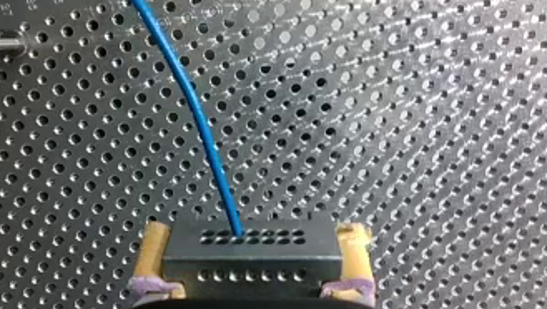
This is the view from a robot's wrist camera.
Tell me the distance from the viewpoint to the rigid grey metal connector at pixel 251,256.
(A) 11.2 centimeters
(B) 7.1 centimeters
A
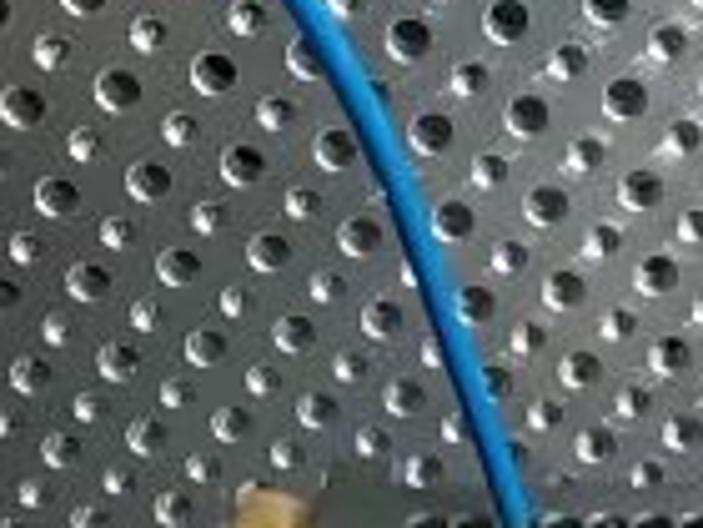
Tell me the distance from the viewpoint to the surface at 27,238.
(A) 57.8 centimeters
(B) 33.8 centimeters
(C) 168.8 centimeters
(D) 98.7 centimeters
B
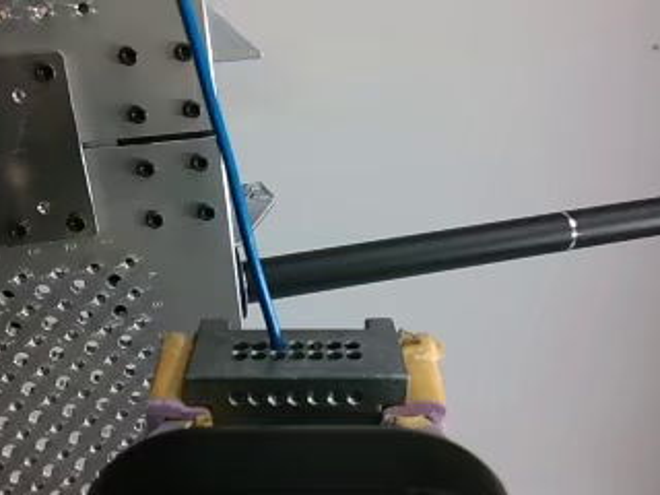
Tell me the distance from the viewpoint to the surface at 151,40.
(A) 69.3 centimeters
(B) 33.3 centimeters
B
